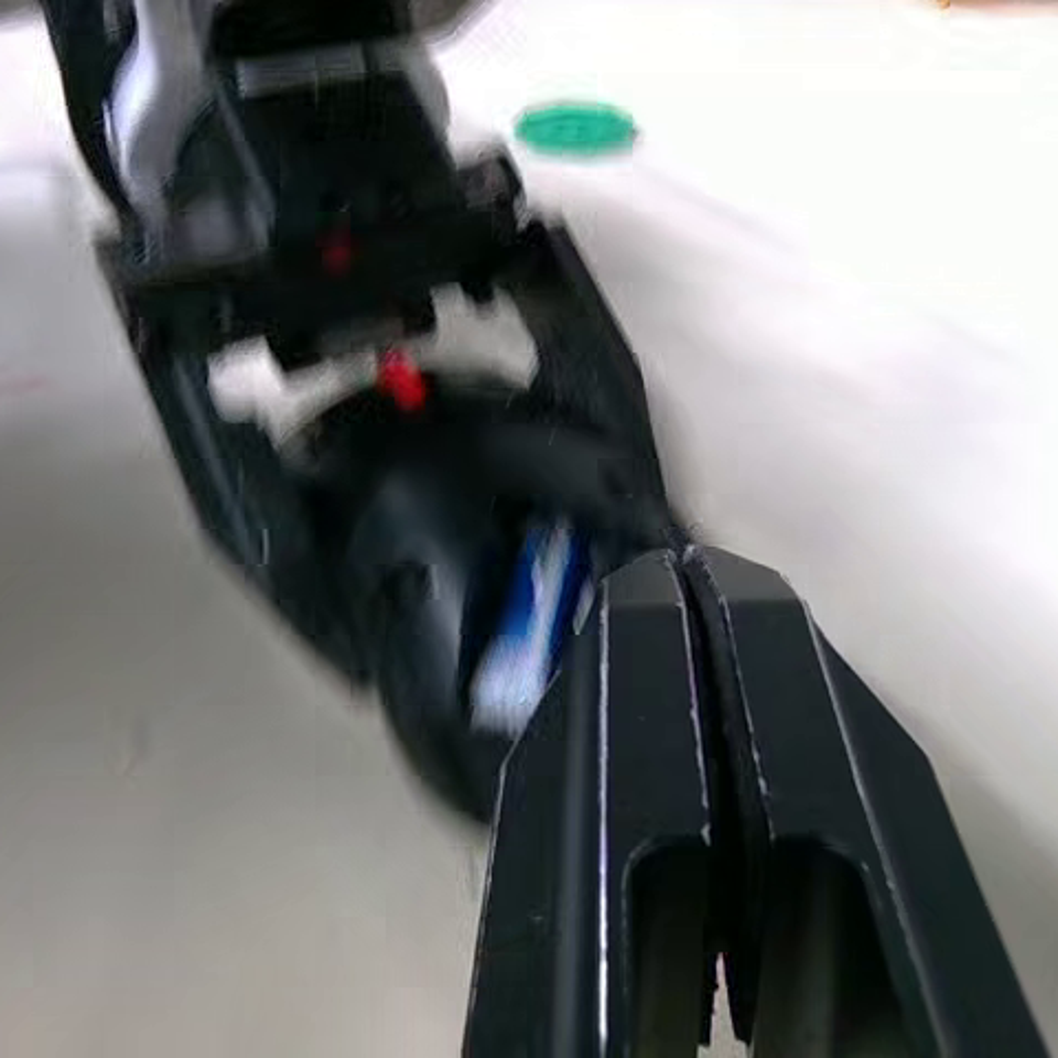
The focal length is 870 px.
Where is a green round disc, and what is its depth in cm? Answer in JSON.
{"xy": [580, 131], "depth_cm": 34.3}
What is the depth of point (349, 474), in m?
0.154
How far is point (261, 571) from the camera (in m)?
0.139
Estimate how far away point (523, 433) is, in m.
0.153
